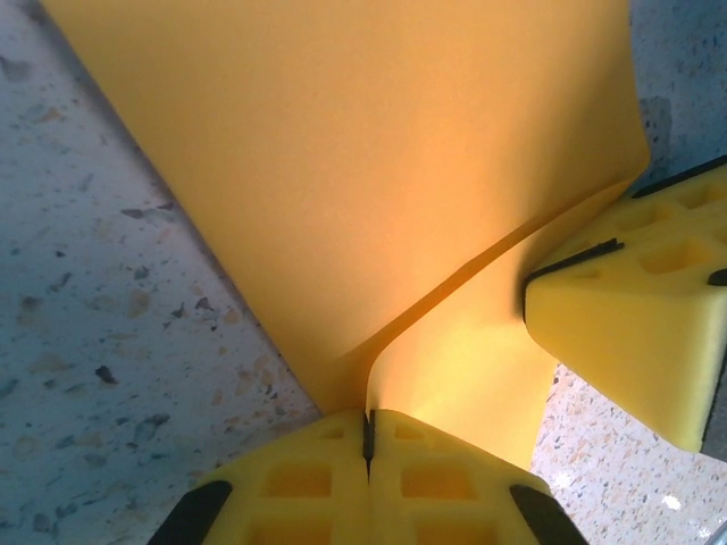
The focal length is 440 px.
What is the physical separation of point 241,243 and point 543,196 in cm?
6.8

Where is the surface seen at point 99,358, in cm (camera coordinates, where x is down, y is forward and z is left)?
(1.3, 6.6, 4.0)

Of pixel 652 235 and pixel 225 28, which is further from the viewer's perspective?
pixel 652 235

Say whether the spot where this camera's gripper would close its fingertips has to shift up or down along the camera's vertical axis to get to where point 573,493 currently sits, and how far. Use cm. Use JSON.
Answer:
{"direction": "down", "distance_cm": 3.9}

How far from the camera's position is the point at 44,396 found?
0.212ft

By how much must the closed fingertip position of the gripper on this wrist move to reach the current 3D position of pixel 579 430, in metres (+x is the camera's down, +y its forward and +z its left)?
(0.015, 0.043, -0.066)

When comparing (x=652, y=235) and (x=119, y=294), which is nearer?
(x=119, y=294)

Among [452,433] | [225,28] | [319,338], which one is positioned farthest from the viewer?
[452,433]

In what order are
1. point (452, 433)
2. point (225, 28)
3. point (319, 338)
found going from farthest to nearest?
1. point (452, 433)
2. point (319, 338)
3. point (225, 28)

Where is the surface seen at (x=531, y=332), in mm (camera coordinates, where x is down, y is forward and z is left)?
(14, 103, -39)

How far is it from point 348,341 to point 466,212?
0.116ft

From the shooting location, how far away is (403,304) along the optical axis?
0.089 metres

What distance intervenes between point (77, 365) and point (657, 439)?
0.616ft

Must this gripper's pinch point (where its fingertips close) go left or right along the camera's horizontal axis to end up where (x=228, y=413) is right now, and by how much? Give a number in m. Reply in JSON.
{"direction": "left", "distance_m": 0.025}

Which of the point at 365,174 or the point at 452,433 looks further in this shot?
the point at 452,433

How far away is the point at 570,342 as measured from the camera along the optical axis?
94mm

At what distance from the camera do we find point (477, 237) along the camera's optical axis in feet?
0.307

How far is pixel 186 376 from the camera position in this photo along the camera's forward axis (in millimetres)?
74

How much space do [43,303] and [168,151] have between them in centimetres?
2.8

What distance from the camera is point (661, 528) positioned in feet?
0.619

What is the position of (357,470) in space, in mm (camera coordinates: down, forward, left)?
(30, 66, 1)

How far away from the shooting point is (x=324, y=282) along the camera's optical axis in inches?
3.12

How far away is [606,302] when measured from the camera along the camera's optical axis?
3.28 inches

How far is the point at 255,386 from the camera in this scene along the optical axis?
8.0 cm

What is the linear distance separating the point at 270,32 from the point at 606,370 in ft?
0.285

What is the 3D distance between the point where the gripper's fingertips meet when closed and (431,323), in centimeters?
2.7

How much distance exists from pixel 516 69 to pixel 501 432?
8.6 centimetres
